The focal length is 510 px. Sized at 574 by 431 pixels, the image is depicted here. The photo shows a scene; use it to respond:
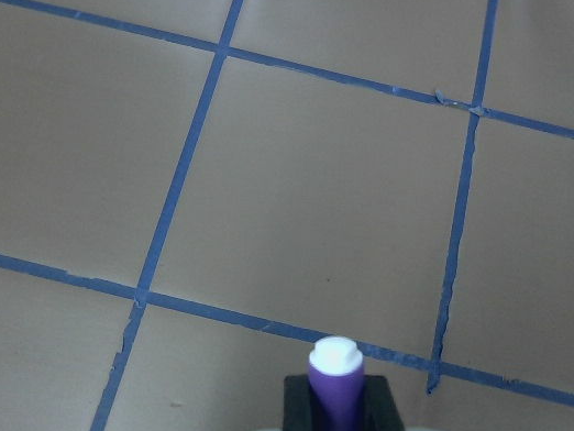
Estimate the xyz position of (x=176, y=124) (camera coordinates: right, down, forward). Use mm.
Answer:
(-99, -81, 460)

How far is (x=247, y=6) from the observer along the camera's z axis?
0.50 meters

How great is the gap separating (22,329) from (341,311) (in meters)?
0.25

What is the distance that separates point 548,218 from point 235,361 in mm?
298

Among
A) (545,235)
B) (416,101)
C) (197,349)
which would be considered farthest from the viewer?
(416,101)

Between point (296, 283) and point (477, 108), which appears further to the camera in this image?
point (477, 108)

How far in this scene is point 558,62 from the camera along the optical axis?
50.0cm

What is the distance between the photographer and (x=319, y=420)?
137mm

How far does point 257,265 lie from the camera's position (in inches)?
16.69

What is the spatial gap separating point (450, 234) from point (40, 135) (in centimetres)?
36.7

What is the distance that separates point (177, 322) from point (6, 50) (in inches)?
11.83

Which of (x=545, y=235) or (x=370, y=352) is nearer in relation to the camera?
(x=370, y=352)

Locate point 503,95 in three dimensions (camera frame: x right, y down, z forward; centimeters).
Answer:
(20.6, -11.5, 48.6)

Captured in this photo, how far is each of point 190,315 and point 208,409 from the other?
0.07 m

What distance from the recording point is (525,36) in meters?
0.51

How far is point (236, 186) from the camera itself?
44.4 centimetres

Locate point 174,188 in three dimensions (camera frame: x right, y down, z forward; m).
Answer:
(-0.097, -0.023, 0.441)

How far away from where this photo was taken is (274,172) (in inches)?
17.72

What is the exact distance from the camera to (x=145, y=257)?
1.382ft

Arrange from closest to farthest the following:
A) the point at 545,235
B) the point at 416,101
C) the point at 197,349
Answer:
the point at 197,349 < the point at 545,235 < the point at 416,101

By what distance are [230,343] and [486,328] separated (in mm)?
210

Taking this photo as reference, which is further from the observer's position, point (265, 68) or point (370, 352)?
point (265, 68)

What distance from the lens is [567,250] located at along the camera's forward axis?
44.1cm
